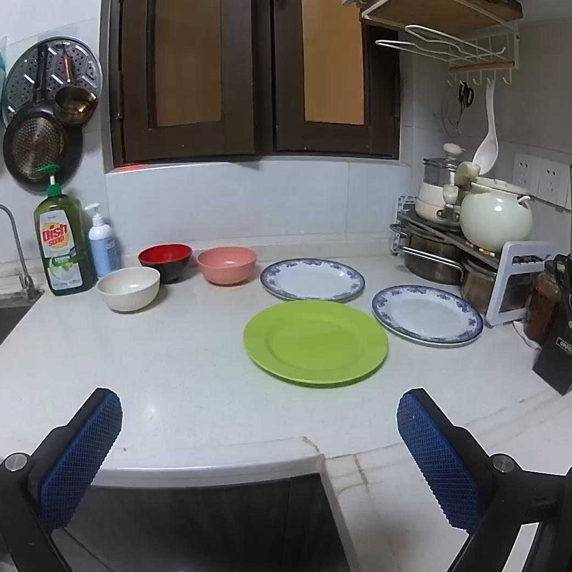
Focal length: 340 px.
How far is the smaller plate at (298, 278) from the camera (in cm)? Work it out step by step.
Real size ≈ 21.6 cm
Edge pixels: (260, 277), (364, 281)
Size in pixels = sqrt((364 - 260)^2 + (281 - 277)^2) = 104 px
Distance from the camera = focal length * real size / size in pixels = 340 * 21.6 / 104 = 70.6 cm
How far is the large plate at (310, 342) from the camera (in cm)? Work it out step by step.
Real size ≈ 20.9 cm
Edge pixels: (244, 343), (387, 343)
Size in pixels = 387 - 244 = 143 px
Distance from the camera = focal length * real size / size in pixels = 340 * 20.9 / 143 = 49.7 cm
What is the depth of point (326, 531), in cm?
32.4
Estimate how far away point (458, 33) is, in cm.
45.0
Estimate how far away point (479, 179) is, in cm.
48.4
